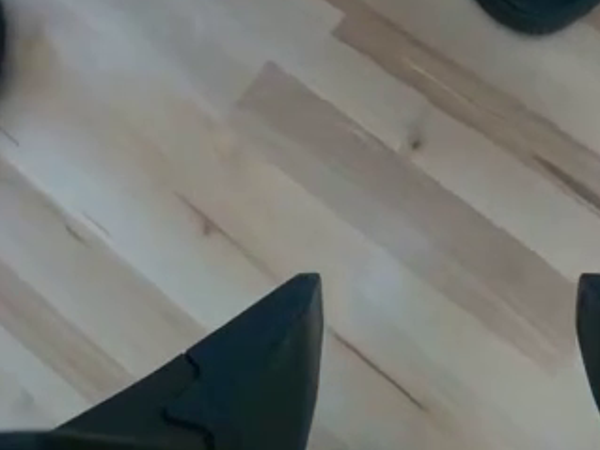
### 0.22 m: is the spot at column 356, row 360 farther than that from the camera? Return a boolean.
true

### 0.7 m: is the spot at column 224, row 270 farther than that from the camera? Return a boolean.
false

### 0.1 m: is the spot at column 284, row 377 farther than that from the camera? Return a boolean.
false

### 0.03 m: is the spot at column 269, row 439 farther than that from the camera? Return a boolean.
true

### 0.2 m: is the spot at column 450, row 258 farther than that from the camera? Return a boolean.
true

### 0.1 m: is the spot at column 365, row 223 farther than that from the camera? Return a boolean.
true

